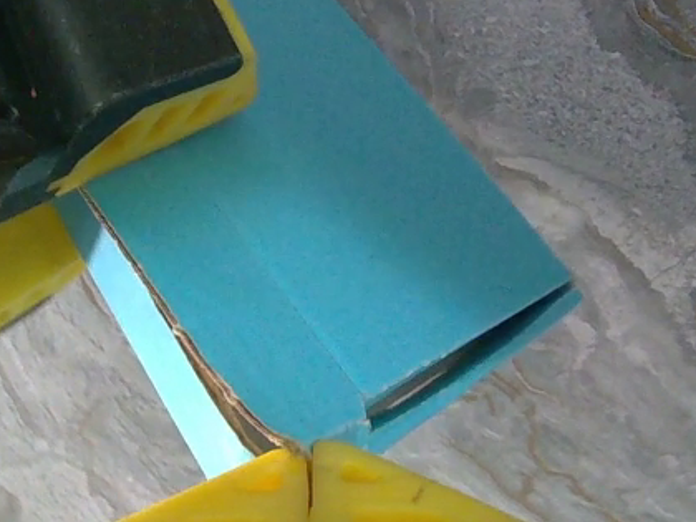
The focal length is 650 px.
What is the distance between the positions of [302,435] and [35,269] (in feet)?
0.25

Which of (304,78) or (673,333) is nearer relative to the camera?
(304,78)

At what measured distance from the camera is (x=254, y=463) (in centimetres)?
8.4

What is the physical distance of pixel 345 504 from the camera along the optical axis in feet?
0.24

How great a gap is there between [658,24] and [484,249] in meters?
0.14

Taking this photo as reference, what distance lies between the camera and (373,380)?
116 mm

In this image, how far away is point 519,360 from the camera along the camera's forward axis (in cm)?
24.0

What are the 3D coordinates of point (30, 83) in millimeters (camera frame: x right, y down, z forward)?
(-44, -25, 85)

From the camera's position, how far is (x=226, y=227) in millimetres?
125

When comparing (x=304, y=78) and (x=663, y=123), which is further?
(x=663, y=123)

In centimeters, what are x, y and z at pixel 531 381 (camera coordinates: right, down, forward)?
(6.5, 4.3, 23.9)

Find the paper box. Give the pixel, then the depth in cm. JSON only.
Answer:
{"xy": [335, 234], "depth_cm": 13.6}

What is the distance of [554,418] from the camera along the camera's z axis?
23.7cm

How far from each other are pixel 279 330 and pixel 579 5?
196 mm

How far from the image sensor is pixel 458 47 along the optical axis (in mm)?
252

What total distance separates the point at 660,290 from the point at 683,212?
0.03 meters

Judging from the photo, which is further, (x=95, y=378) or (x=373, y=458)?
(x=95, y=378)

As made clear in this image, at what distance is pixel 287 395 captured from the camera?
107mm
